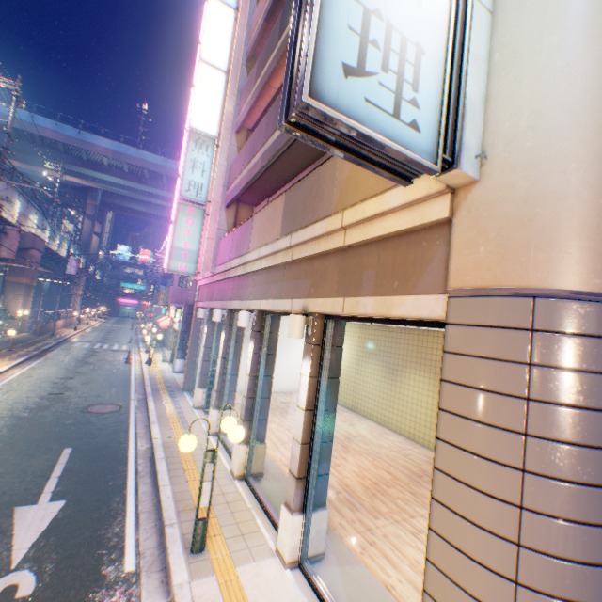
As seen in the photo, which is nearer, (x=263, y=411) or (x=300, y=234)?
(x=300, y=234)

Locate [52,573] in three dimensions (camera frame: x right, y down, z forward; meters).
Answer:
(-3.80, 4.16, 4.59)

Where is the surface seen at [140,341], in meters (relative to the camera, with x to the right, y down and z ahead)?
(-17.37, 4.43, 32.59)

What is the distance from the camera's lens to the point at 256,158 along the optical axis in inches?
360

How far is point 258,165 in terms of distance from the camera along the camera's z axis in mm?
8859

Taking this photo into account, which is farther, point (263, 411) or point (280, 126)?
point (263, 411)

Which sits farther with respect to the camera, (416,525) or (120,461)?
(120,461)

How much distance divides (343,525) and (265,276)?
5.75 metres

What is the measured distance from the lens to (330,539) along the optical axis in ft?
18.9

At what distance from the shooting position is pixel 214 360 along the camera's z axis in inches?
510

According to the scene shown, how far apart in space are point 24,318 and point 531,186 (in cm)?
3802

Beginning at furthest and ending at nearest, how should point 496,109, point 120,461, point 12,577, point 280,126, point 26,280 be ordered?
point 26,280 > point 120,461 > point 12,577 > point 496,109 > point 280,126

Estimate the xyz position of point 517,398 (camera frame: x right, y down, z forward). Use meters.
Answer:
(1.76, 0.79, 2.45)

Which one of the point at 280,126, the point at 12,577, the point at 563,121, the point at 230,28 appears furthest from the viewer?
the point at 230,28

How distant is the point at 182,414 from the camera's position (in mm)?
11641

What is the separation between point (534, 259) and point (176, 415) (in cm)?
1209

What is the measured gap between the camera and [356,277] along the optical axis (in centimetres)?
445

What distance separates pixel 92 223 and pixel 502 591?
6967 centimetres

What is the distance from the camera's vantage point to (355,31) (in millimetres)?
2152

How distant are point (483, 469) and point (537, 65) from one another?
3574mm

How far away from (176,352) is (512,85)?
21854mm

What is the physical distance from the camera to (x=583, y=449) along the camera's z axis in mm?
2270

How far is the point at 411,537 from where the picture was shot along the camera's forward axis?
20.1 ft
